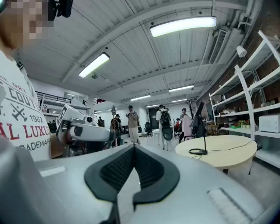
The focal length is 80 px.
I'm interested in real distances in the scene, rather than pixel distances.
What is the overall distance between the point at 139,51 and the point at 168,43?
733 mm

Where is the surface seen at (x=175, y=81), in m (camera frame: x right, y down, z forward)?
(1.737, -1.431, 3.409)

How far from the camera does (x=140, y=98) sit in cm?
412.9

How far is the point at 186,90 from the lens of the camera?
435.9 centimetres

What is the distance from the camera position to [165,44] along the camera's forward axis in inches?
57.19

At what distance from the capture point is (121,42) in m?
1.31

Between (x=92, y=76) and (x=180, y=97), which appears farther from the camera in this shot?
(x=180, y=97)

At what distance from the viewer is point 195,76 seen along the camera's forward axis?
285.5 cm

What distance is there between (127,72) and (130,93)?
6.535 ft

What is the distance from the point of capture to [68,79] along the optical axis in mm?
2143

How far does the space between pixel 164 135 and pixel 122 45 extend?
2666mm

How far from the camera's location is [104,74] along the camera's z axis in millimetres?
2379

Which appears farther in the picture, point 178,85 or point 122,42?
point 178,85

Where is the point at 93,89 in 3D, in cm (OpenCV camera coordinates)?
(-229.3, -110.3, 338.9)

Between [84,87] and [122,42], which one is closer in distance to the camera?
[122,42]

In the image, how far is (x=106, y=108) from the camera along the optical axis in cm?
580.9

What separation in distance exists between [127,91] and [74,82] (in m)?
2.62
